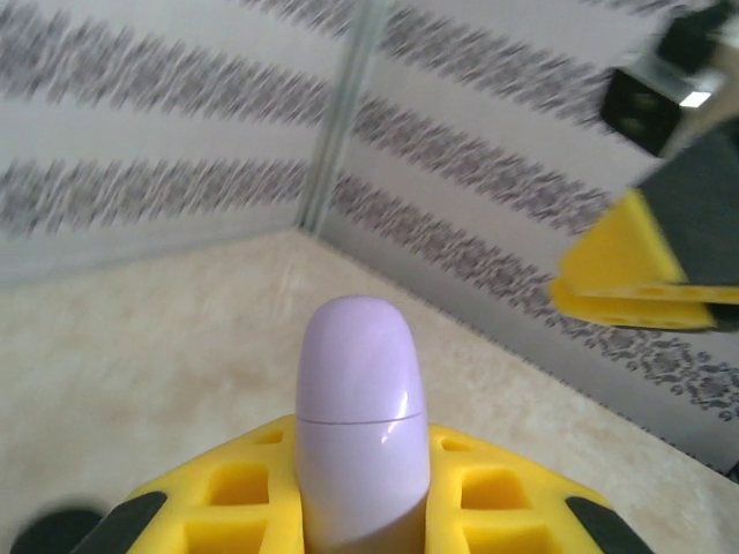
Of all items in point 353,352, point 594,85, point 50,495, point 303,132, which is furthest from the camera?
point 303,132

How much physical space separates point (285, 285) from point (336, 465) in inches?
21.45

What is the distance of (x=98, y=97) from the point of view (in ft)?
1.451

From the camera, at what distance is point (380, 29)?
69.3cm

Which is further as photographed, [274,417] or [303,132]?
[303,132]

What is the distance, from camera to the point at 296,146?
0.728m

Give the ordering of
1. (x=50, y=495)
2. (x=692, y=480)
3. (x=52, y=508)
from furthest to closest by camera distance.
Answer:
(x=692, y=480) > (x=50, y=495) > (x=52, y=508)

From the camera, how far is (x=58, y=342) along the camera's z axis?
38.4 cm

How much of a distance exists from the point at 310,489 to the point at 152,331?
42.0 centimetres

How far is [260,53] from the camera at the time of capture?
0.580 metres

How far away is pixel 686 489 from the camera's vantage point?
48.7cm

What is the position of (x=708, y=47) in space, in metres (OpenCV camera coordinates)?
(0.138, -0.093, 0.179)

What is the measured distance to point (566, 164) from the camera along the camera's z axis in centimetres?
60.9

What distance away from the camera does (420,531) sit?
6.2 centimetres

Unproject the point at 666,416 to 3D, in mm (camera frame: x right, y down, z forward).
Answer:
(416, 184, 612)

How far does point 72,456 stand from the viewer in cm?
30.1

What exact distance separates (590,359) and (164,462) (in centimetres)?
57.2

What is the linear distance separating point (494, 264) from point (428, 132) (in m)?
0.227

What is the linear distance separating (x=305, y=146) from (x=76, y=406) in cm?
53.3

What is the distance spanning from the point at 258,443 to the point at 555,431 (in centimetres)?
50.8

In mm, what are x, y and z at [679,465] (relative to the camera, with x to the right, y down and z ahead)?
(371, 216, 523)

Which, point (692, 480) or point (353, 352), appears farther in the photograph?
point (692, 480)

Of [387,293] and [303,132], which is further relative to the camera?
[303,132]
